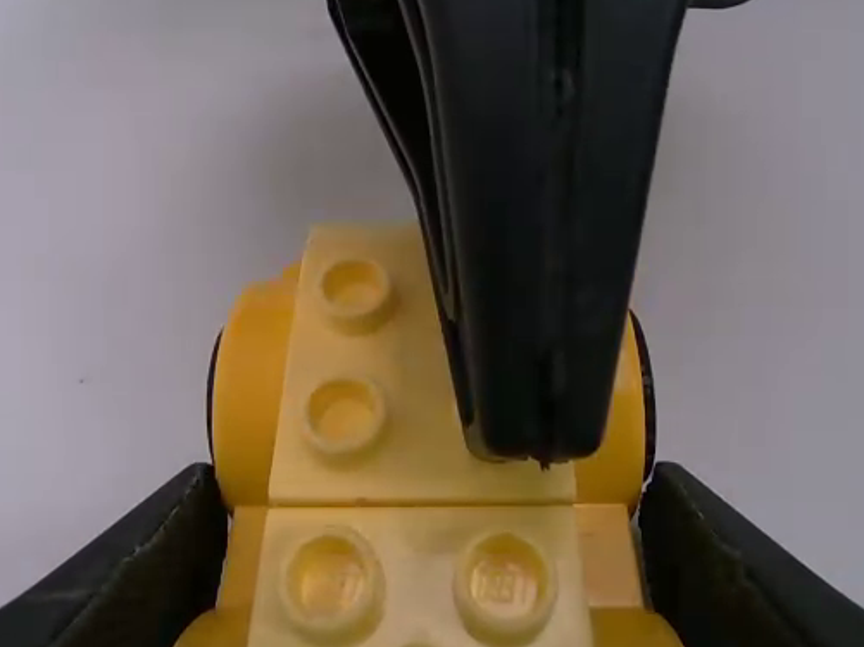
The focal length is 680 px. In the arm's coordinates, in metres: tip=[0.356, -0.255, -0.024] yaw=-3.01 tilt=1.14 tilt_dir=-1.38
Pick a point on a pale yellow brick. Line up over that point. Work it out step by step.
Pale yellow brick: pixel (381, 428)
Where the gripper would land: (425, 504)
Gap right in the image ≈ -0.001 m
Gap up in the image ≈ -0.002 m
Image right, in the arm's axes = (cos(yaw), sin(yaw)) = (cos(-3.01), sin(-3.01)) = (-0.991, -0.131)
Image up, in the arm's axes = (-sin(yaw), cos(yaw)) = (0.131, -0.991)
Move = gap right × image right + gap up × image up = -0.001 × (-0.991, -0.131) + (-0.002) × (0.131, -0.991) = (0.001, 0.002) m
Goal = tip + move = (0.356, -0.255) + (0.001, 0.002) = (0.357, -0.253) m
Distance to move = √(0.001² + 0.002²) = 0.002 m
Already lined up (within 0.02 m)? 0.002 < 0.02, so yes
